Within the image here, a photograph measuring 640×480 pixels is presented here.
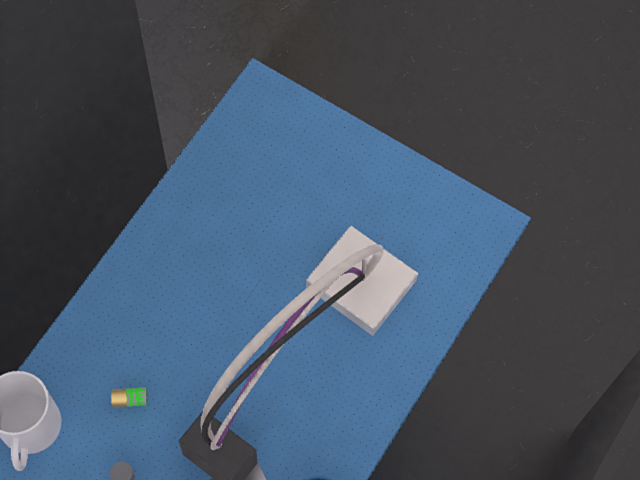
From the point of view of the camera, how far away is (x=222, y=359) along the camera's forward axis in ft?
6.500

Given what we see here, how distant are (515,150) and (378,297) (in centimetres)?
113.1

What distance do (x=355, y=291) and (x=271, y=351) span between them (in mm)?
345

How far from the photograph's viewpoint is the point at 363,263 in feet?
6.348

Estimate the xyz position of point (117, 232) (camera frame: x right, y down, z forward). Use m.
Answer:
(-0.427, -0.016, 2.829)

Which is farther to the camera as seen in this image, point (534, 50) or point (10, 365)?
point (534, 50)

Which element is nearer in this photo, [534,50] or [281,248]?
[281,248]

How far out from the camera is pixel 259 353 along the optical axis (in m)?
1.986

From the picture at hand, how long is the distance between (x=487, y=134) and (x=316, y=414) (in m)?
1.247

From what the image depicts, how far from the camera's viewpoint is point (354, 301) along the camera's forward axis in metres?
1.982

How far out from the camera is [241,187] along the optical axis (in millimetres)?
2086

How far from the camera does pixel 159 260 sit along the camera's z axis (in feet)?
6.684

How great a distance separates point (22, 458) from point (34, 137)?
57.6 cm

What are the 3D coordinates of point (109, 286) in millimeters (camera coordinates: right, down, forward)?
(-317, 70, 2020)

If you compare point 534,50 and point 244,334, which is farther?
point 534,50

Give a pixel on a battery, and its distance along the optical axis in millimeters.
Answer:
(129, 397), 1930 millimeters

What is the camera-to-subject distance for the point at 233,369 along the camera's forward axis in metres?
1.690

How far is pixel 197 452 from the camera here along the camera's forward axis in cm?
183.7
